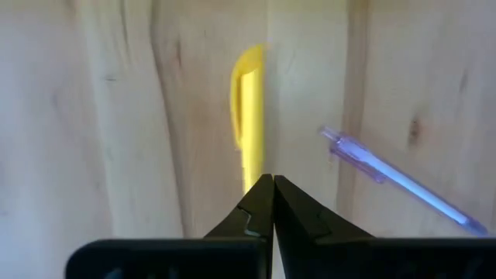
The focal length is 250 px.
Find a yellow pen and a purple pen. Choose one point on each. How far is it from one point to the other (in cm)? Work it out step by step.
Yellow pen: pixel (246, 77), depth ≈ 12.7 cm
Purple pen: pixel (350, 150), depth ≈ 14.5 cm
Offset across the image ≈ 7.0 cm
Depth offset = 14.5 - 12.7 = 1.8 cm
Straight-line distance = √(offset across the image² + depth offset²) = √(7.0² + 1.8²) = 7.2 cm
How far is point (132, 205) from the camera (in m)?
0.14
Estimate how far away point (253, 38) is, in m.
0.13
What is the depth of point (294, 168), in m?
0.15
